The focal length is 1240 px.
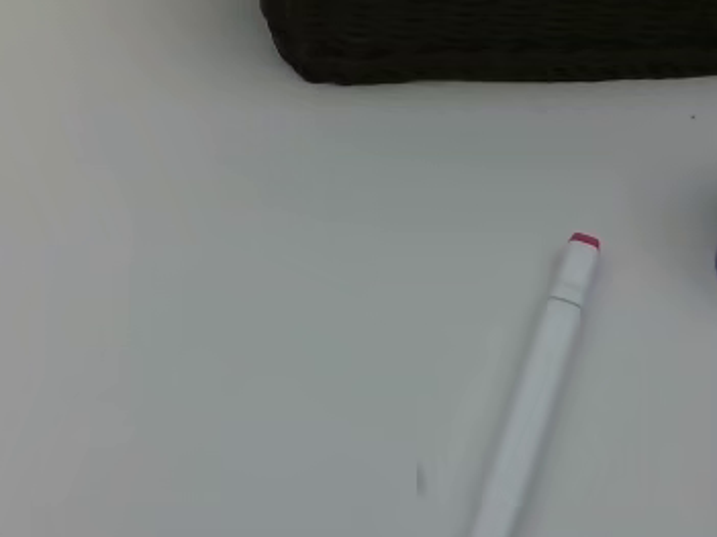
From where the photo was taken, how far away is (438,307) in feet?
1.585

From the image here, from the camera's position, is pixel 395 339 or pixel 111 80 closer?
pixel 395 339

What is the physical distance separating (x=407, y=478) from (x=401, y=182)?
0.146 metres

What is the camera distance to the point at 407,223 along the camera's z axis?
0.512 m

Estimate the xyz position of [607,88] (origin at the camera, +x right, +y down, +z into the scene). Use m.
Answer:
(0.114, -0.082, 0.573)

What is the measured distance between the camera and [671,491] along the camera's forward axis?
433 millimetres

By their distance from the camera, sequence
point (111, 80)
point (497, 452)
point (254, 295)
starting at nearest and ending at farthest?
point (497, 452) < point (254, 295) < point (111, 80)

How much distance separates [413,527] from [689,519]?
0.096 metres

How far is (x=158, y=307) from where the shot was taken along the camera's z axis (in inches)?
18.76

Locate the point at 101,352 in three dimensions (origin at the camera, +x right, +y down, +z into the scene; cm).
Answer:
(-9.6, 3.1, 46.1)

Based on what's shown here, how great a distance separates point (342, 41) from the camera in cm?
53.8

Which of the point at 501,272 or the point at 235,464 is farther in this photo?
the point at 501,272

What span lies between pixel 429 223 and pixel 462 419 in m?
0.098

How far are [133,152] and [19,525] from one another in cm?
18.1

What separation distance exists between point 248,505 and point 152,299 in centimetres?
10.0

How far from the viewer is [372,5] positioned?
20.43 inches

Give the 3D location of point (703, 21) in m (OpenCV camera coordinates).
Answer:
(0.147, -0.105, 0.540)

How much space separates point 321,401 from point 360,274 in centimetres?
6.4

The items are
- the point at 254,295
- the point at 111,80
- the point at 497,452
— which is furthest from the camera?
the point at 111,80

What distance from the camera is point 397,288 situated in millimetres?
489

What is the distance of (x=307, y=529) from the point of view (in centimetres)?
41.6

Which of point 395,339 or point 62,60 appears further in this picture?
point 62,60

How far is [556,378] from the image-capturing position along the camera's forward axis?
17.61 inches
